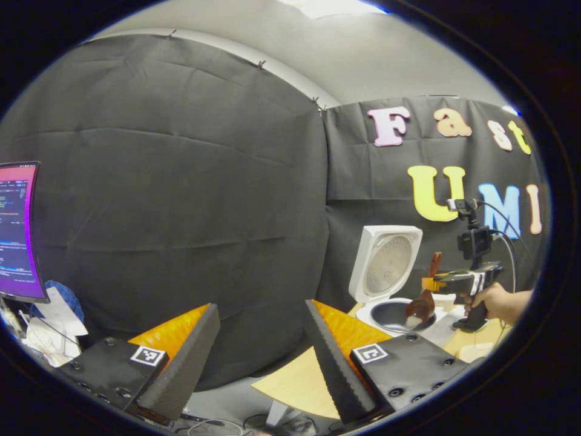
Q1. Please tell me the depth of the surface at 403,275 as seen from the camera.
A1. Roughly 56.2cm

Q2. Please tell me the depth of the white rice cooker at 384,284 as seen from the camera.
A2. Roughly 54.3cm

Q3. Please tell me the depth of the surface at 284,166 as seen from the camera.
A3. Roughly 95.4cm

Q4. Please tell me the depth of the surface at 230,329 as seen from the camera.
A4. Roughly 69.3cm

